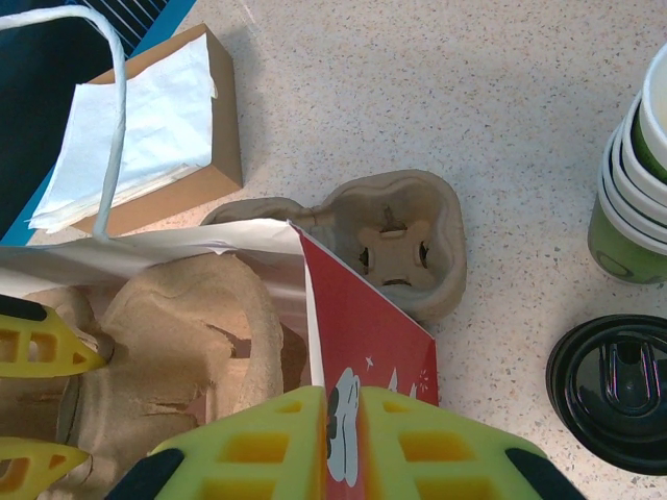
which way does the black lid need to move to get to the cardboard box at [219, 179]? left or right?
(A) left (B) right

A

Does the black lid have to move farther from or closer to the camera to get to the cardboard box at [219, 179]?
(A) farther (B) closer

A

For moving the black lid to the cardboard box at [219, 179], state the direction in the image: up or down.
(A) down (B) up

B

